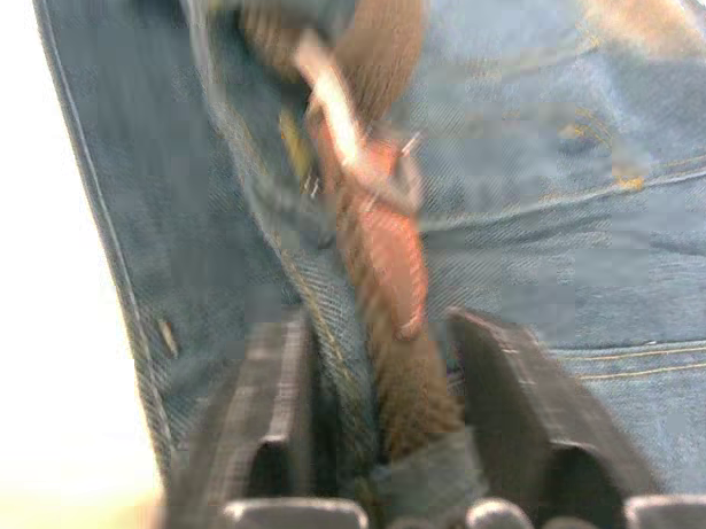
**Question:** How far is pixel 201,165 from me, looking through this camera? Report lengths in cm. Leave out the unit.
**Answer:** 11

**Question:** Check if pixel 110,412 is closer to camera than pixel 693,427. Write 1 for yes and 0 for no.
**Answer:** 1

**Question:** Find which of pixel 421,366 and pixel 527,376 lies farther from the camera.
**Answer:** pixel 421,366

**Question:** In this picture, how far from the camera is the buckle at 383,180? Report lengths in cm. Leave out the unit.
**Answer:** 10

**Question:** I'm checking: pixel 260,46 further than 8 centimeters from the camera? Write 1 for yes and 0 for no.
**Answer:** 1

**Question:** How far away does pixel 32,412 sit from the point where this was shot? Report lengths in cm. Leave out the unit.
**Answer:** 10

